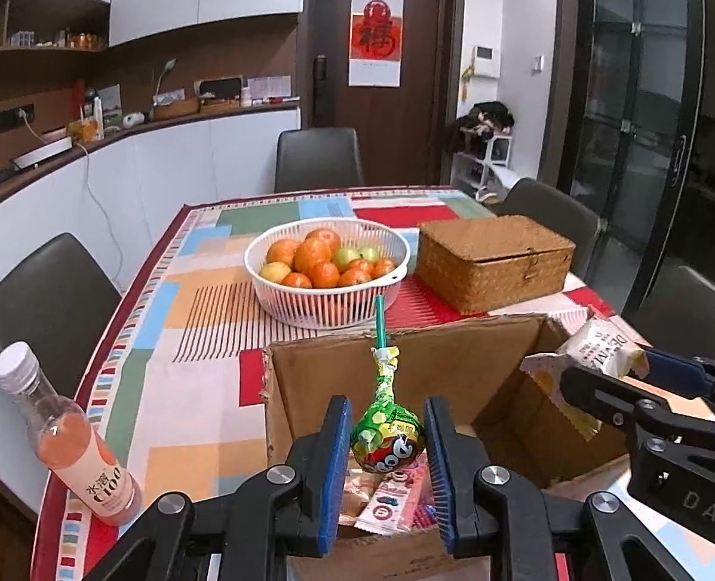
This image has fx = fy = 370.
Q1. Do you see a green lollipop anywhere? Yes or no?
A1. Yes.

